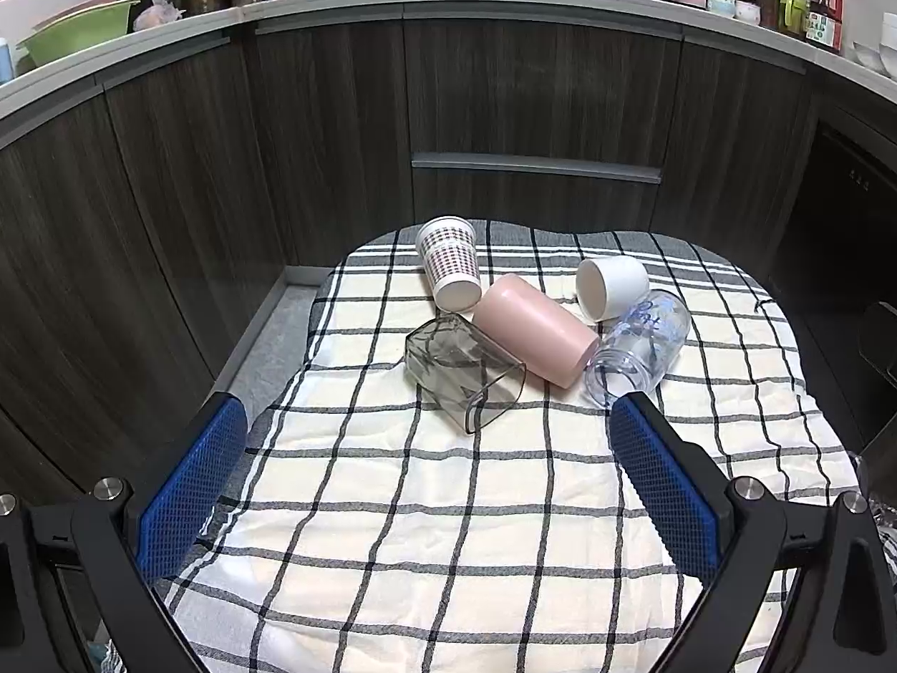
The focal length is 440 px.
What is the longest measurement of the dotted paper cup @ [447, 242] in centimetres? 11.0
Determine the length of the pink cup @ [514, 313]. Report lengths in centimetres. 11.3
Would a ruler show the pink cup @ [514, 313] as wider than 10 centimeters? no
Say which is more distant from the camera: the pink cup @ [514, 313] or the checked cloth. pink cup
